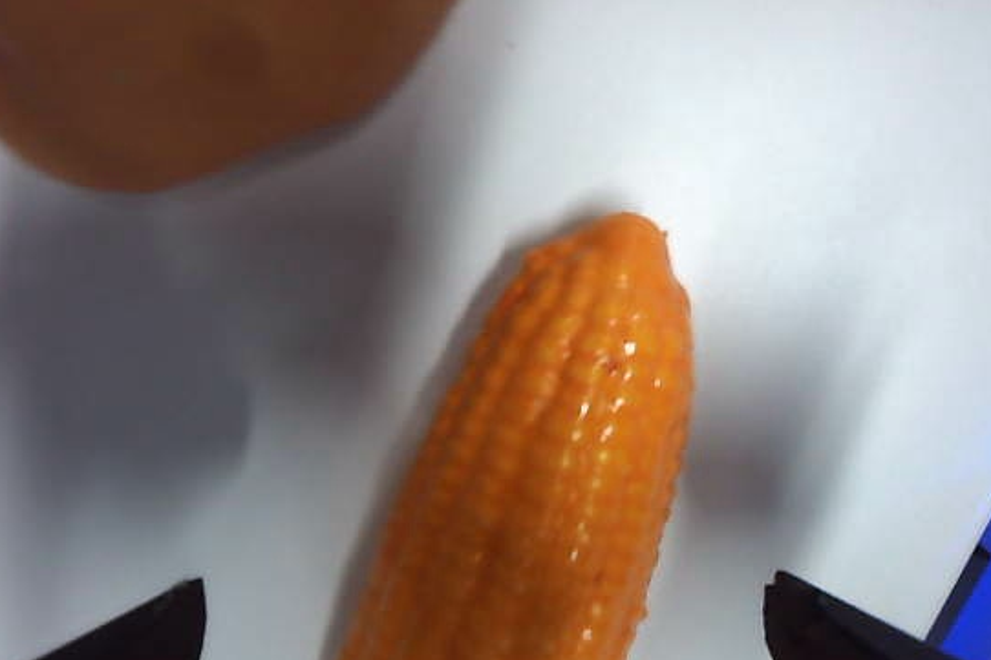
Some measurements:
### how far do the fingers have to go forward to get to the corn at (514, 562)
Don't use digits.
One centimetre

